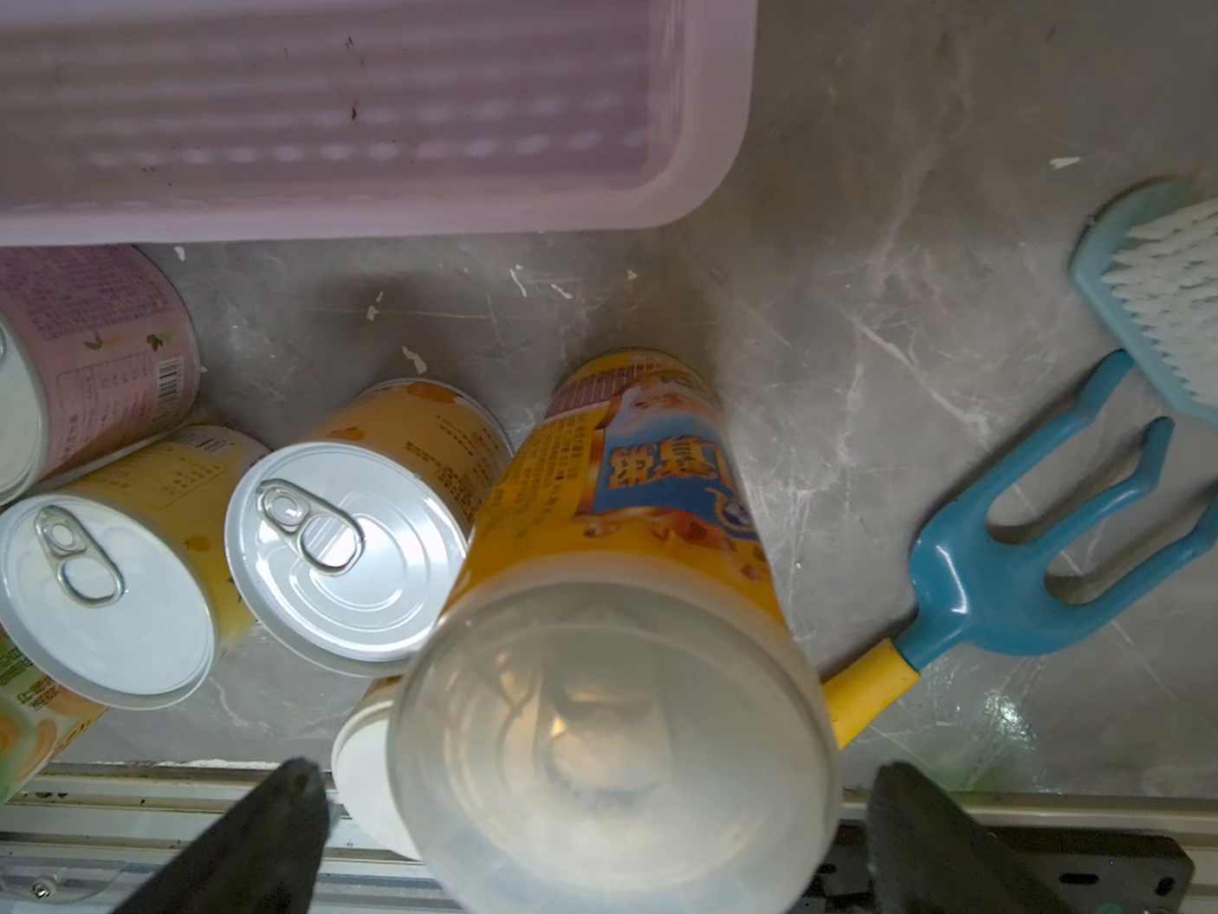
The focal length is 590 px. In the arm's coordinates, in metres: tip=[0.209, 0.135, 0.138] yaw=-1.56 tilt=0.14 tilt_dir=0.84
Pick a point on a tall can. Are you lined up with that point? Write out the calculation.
Tall can: at (622, 745)
Spot straight below the gripper: (590, 792)
Offset right in the image ~ 0.005 m
Offset up in the image ~ 0.019 m
Image right, in the arm's axes = (cos(yaw), sin(yaw)) = (cos(-1.56), sin(-1.56)) = (0.011, -1.000)
Image up, in the arm's axes = (-sin(yaw), cos(yaw)) = (1.000, 0.011)
Move = offset right * image right + offset up * image up = 0.005 * (0.011, -1.000) + 0.019 * (1.000, 0.011) = (0.019, -0.005) m
Target = tip + move = (0.209, 0.135) + (0.019, -0.005) = (0.228, 0.130) m
Length of the move = sqrt(0.019**2 + (-0.005)**2) = 0.01965 m
Lined up (within 0.02 m)? 0.01965 < 0.02, so yes
